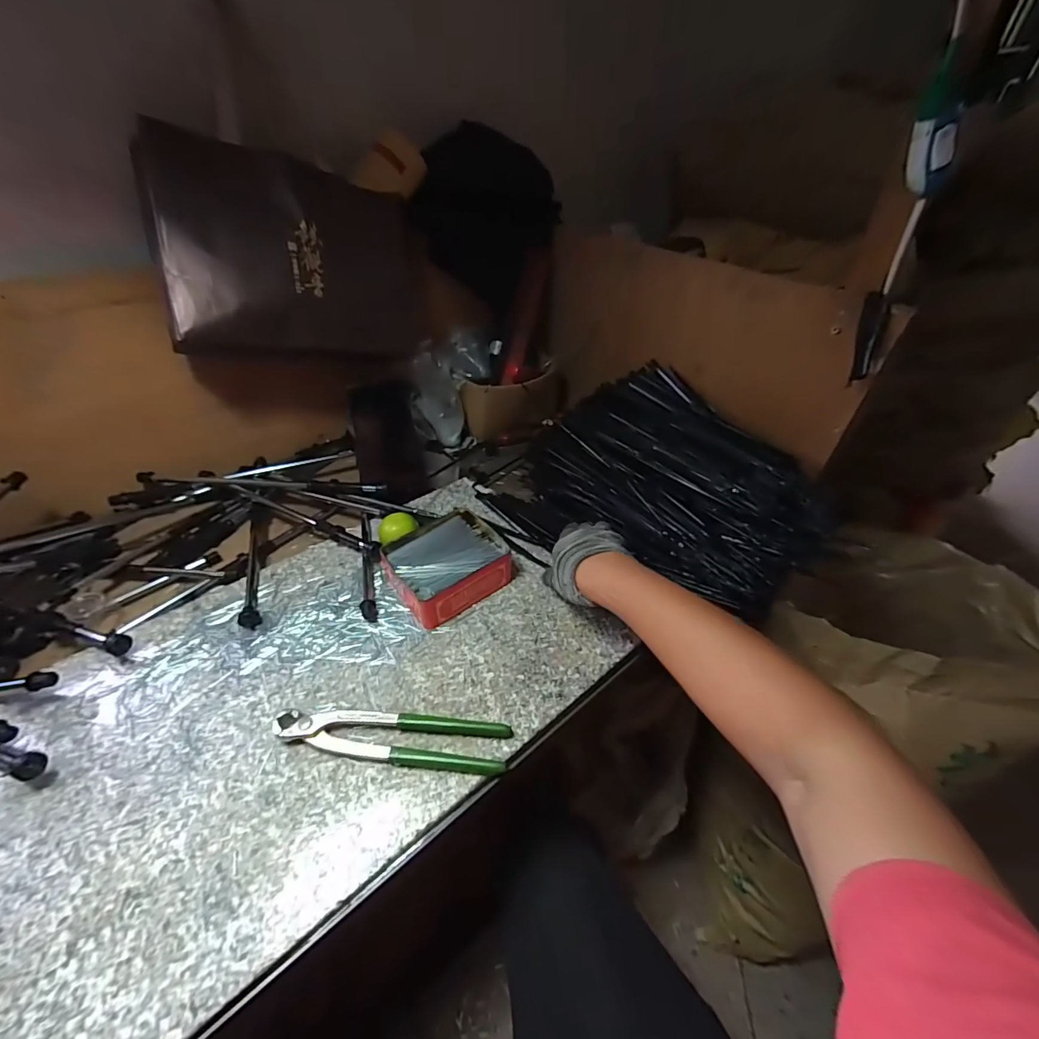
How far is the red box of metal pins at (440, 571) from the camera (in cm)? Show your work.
Edges: (397, 596), (491, 538)
Real size across the view: about 12.6 cm
Size in the image = sqrt((491 - 397)^2 + (596 - 538)^2) = 110 px
Focal length: about 460 px
Distance from the camera = focal length * real size / size in the image = 460 * 12.6 / 110 = 52.7 cm
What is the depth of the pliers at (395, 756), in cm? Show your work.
Edges: (276, 736), (502, 762)
Real size across the view: about 19.7 cm
Size in the image = sqrt((502 - 276)^2 + (762 - 736)^2) = 227 px
Distance from the camera = focal length * real size / size in the image = 460 * 19.7 / 227 = 39.9 cm
